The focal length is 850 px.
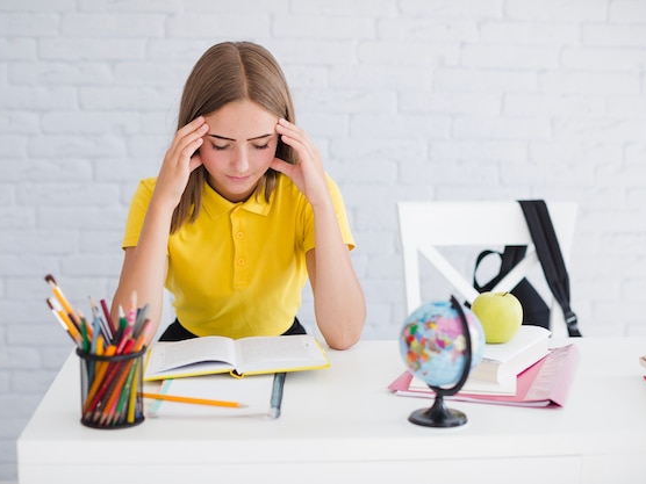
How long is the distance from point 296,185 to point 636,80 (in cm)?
133

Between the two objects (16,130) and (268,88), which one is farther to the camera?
(16,130)

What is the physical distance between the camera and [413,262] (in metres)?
1.76

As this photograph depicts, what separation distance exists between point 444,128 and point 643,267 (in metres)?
0.72

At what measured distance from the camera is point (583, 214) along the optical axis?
245 centimetres

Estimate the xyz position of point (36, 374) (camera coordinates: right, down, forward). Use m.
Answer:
(-0.80, 0.37, 2.36)

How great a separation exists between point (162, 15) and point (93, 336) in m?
1.49

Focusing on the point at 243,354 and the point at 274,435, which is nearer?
the point at 274,435

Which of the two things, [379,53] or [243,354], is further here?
[379,53]

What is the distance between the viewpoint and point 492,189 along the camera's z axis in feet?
7.91

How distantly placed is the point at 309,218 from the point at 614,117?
1217mm

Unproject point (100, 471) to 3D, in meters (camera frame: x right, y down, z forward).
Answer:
(-0.25, 0.26, 0.95)

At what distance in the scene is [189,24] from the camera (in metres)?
2.27

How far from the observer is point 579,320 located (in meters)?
2.48

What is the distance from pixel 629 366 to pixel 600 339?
159mm

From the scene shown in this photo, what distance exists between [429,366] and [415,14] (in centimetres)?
156

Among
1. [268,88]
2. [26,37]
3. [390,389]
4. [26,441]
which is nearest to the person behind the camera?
[26,441]

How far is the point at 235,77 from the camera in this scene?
1.48m

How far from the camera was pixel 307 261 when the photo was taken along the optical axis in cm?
164

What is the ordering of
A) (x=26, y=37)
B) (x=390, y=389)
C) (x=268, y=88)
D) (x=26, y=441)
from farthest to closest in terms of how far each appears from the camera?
(x=26, y=37) > (x=268, y=88) > (x=390, y=389) > (x=26, y=441)

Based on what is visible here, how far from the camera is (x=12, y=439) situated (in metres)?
2.39

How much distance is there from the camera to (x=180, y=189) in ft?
4.83

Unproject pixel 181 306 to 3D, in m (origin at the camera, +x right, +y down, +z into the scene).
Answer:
(-0.29, 0.13, 1.71)
